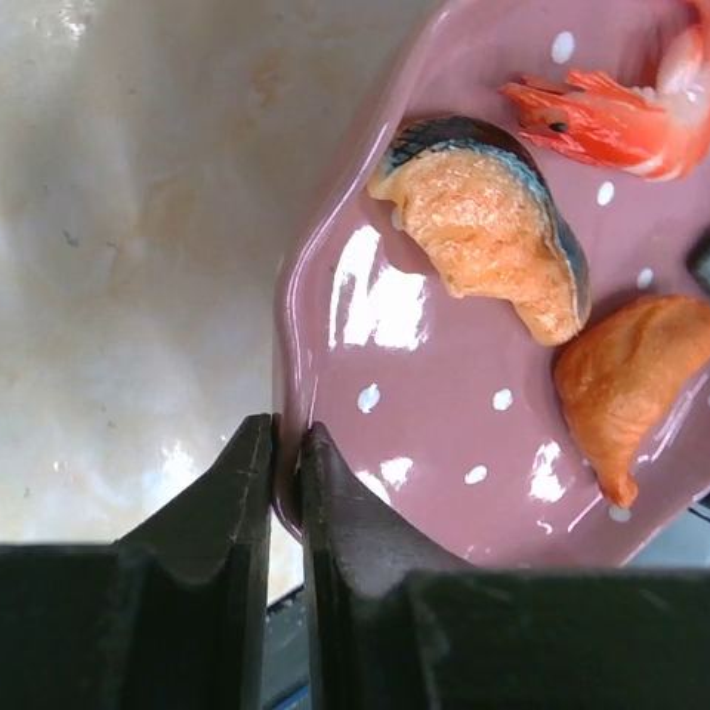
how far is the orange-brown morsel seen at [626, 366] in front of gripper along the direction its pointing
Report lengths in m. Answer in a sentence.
The fingertips would draw even with the orange-brown morsel seen at [626, 366] after a forward move of 0.028m.
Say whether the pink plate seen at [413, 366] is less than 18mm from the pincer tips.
No.
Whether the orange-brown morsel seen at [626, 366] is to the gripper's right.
Yes.
